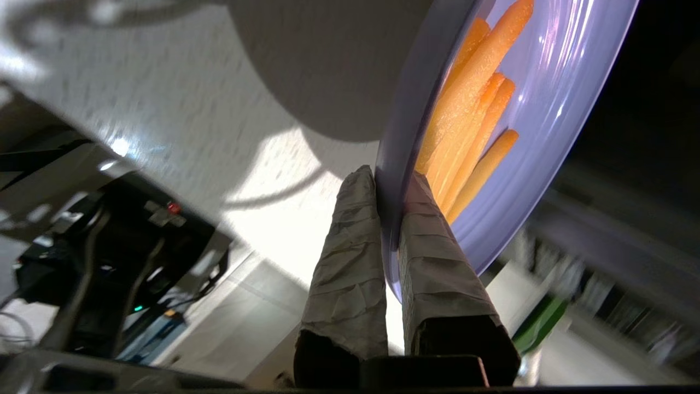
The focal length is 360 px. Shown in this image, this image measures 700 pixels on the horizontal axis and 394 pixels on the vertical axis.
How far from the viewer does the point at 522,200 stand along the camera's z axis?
23.7 centimetres

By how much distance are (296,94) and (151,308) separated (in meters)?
0.919

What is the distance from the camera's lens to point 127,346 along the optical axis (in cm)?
88.2

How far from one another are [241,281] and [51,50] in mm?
1369

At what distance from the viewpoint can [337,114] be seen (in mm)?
237

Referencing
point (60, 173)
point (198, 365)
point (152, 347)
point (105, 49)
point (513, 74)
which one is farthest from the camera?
point (198, 365)

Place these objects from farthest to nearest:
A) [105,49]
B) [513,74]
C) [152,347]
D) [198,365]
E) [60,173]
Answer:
[198,365] → [152,347] → [60,173] → [513,74] → [105,49]

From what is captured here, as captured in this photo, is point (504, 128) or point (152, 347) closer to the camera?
point (504, 128)

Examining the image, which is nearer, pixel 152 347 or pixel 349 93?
pixel 349 93

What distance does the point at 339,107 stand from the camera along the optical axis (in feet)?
0.772

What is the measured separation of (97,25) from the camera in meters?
0.141

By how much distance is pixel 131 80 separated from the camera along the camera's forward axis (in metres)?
0.158

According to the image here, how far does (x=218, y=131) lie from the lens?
7.61 inches

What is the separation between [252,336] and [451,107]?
167.3cm

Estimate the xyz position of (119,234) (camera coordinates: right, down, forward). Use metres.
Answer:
(-0.538, 0.077, 0.823)

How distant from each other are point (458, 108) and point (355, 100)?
0.103 meters

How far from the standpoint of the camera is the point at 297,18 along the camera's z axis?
0.189 metres

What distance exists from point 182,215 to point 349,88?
0.753 metres

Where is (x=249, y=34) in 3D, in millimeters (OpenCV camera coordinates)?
(-51, -84, 178)

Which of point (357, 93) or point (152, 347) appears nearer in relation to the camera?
point (357, 93)

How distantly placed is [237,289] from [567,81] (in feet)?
4.608

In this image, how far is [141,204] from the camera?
2.630 ft

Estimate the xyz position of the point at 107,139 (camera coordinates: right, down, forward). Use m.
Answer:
(-0.112, -0.029, 0.163)
